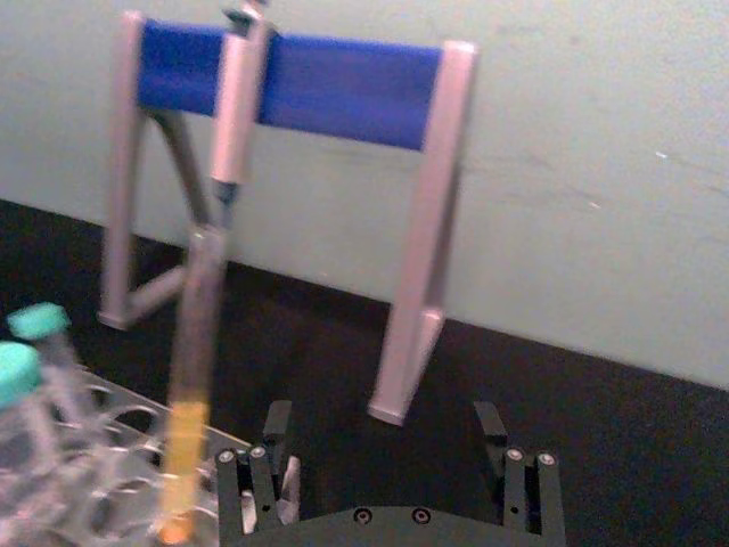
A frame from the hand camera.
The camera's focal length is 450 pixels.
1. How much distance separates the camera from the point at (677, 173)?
around 37.5 centimetres
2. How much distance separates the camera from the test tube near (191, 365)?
around 23.0 centimetres
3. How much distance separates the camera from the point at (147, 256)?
around 56.8 centimetres
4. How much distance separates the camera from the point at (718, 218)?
around 37.9 centimetres
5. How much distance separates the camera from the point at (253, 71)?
around 32.2 centimetres
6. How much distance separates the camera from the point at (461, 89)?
around 29.1 centimetres
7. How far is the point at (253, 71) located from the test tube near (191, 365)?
around 21.4 centimetres
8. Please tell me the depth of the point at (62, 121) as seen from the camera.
around 59.0 centimetres
